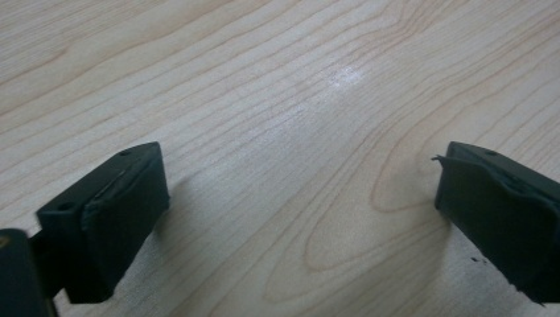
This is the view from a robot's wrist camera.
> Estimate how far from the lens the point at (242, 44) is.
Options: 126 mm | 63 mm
126 mm
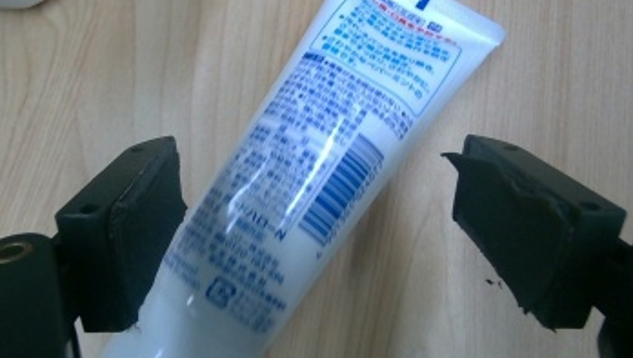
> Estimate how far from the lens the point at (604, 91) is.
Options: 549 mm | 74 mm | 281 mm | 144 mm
144 mm
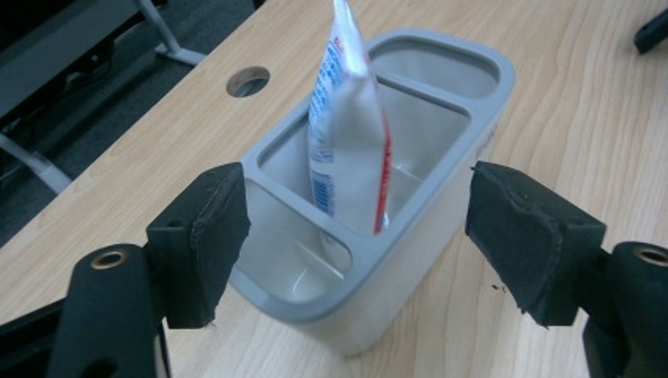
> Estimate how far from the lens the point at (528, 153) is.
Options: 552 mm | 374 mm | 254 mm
254 mm
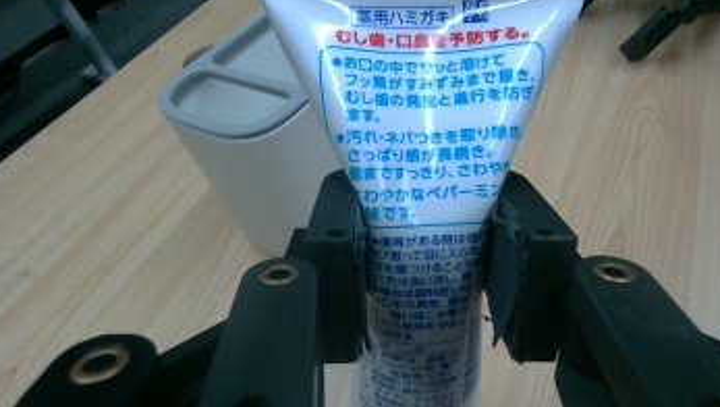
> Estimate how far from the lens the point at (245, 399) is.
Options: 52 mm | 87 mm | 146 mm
52 mm
